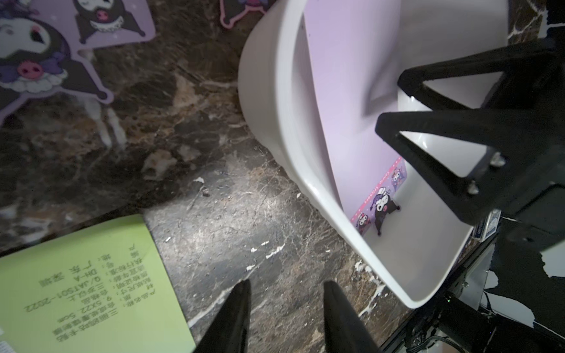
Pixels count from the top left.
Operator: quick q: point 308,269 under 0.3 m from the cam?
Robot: Yes
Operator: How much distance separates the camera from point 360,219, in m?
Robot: 0.208
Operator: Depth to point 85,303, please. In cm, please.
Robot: 11.1
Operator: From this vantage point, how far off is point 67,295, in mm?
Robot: 106
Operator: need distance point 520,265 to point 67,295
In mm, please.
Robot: 832
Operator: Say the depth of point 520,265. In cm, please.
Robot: 54.3
